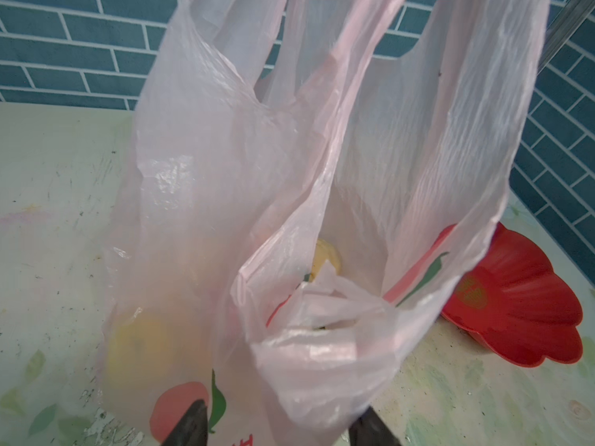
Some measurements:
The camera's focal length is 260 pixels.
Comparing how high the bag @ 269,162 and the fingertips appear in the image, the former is higher.
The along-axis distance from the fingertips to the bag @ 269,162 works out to 9 centimetres.
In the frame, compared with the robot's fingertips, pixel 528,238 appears higher.
